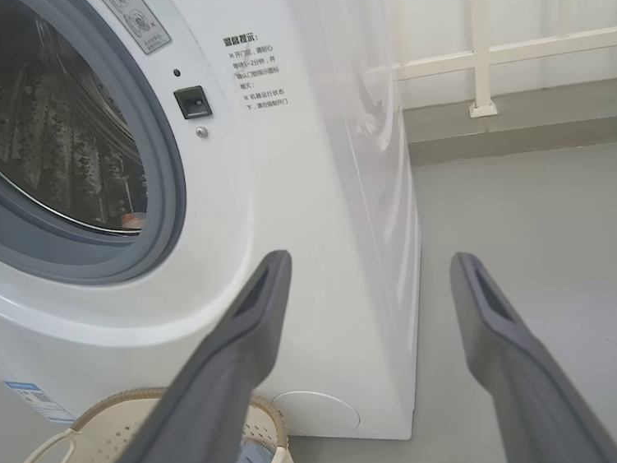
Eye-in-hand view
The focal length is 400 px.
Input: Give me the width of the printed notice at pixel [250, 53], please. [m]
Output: approx. 0.03 meters
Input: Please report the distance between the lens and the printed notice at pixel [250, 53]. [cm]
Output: approx. 25 centimeters
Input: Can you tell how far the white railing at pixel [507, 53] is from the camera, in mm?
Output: approx. 1067 millimeters
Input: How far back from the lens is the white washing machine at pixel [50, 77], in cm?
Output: approx. 66 centimeters
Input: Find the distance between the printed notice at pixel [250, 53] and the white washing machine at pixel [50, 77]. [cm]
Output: approx. 62 centimeters
